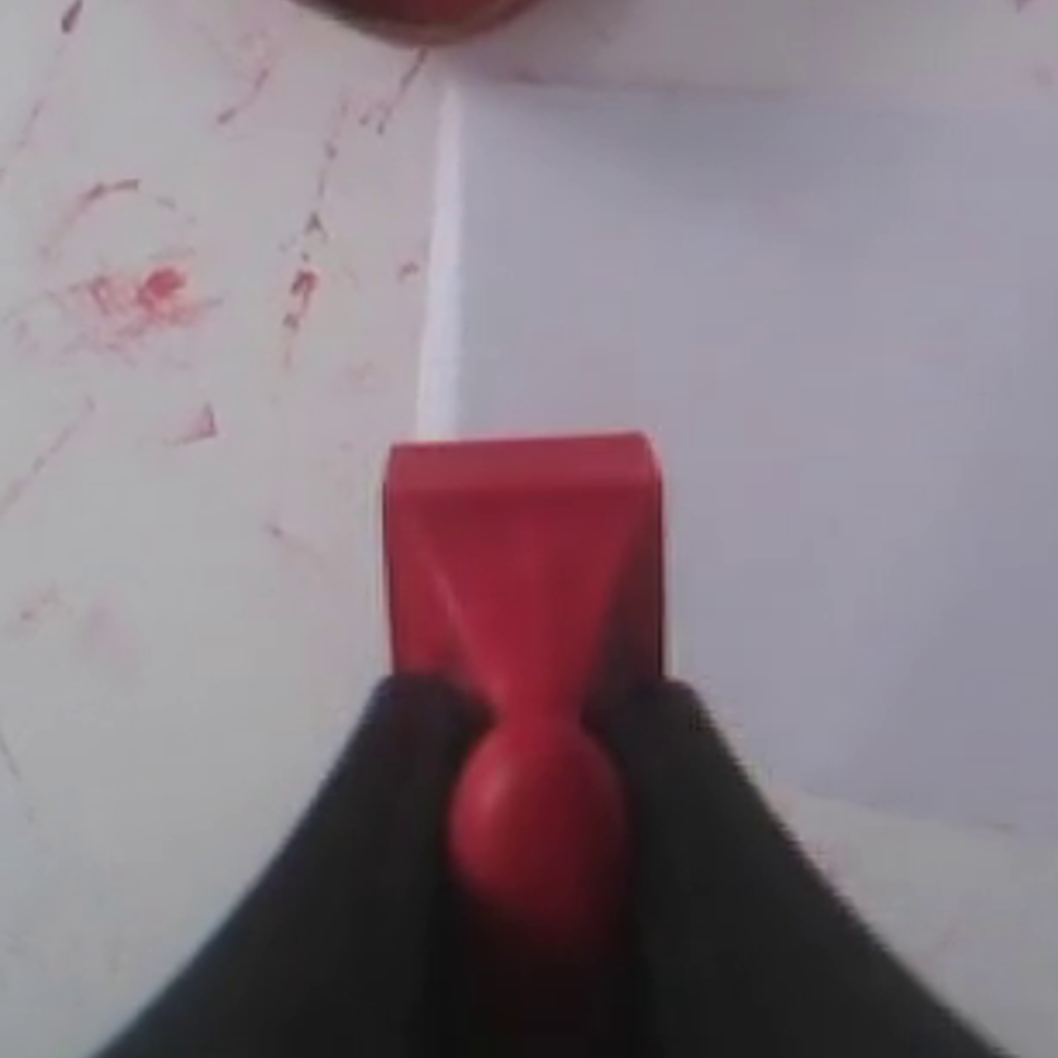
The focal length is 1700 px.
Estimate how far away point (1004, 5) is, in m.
0.244
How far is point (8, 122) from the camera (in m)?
0.255
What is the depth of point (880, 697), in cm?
25.8
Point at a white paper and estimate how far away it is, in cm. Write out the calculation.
Position in the image: (1056, 422)
Opposite edges: (940, 815), (976, 120)
Size in pixels = sqrt((976 - 940)**2 + (815 - 120)**2) = 696 px
True size ~ 10.5 cm
Distance = focal length * true size / size in pixels = 1700 * 10.5 / 696 = 25.6 cm
